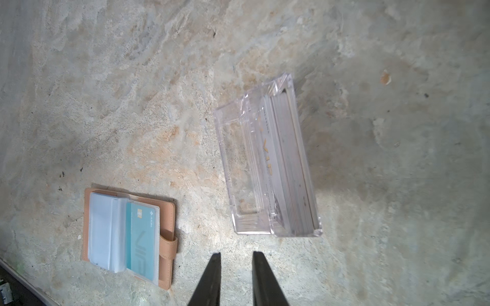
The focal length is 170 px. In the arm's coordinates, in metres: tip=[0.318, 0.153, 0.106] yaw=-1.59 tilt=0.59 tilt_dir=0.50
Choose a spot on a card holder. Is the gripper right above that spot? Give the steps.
Card holder: at (167, 212)
Spot straight below the gripper: (266, 215)
Error right in the picture ≈ -0.126 m
Error up in the picture ≈ -0.004 m
Picture right, in the arm's axes = (cos(yaw), sin(yaw)) = (cos(-1.59), sin(-1.59)) = (-0.019, -1.000)
Picture up, in the arm's axes = (-sin(yaw), cos(yaw)) = (1.000, -0.019)
Move = error right · picture right + error up · picture up = -0.126 · (-0.019, -1.000) + (-0.004) · (1.000, -0.019) = (-0.002, 0.126) m
New position = tip + move = (0.318, 0.153) + (-0.002, 0.126) = (0.316, 0.279) m
Length of the move = √((-0.002)² + 0.126²) = 0.126 m
Lined up (within 0.02 m)? 0.126 ≥ 0.02, so no
